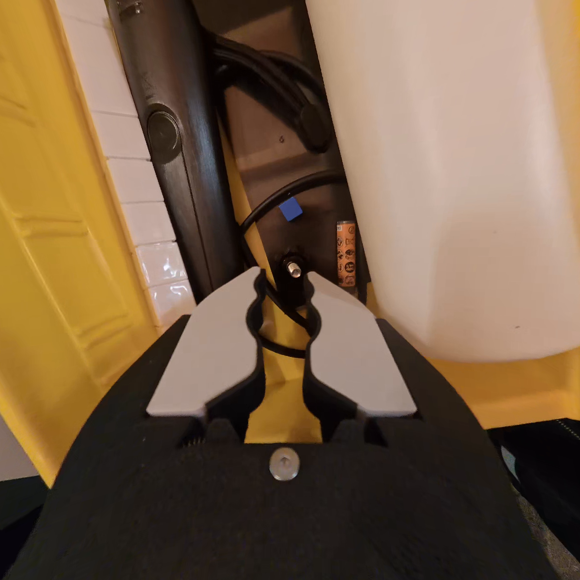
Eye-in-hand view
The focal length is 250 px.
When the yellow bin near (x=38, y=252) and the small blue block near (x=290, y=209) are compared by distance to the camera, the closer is the yellow bin.
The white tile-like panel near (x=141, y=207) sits 12.1 cm from the camera.
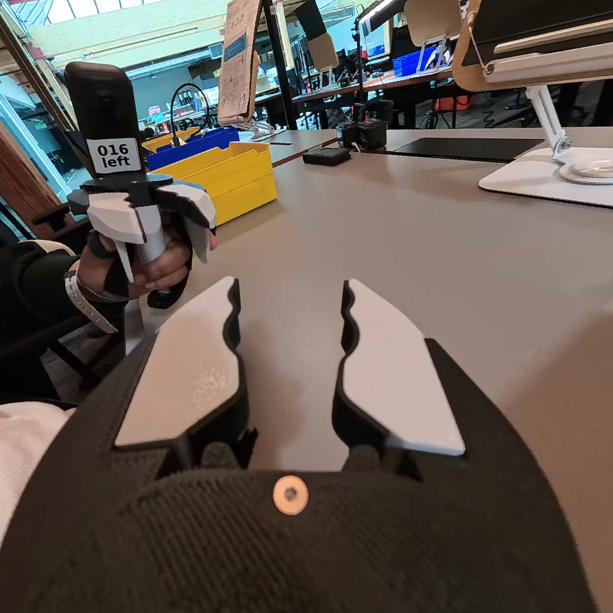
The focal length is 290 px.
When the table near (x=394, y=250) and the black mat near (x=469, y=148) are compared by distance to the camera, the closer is the table.
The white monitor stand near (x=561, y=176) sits 37.9 cm from the camera.
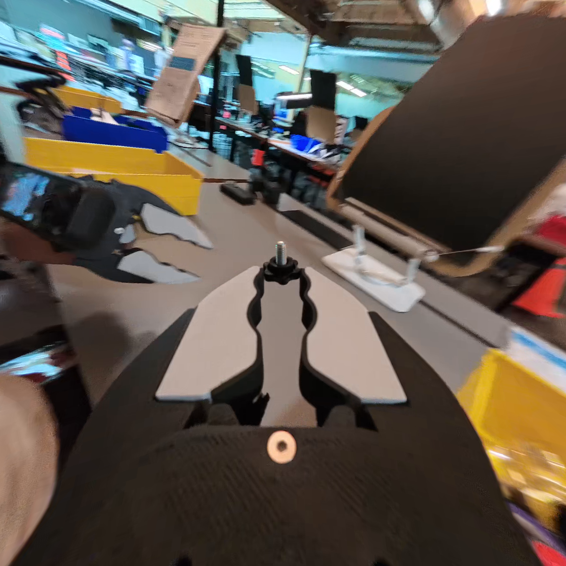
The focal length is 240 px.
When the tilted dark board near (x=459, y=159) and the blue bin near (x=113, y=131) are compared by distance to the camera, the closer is the tilted dark board.
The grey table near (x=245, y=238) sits 58.7 cm from the camera.
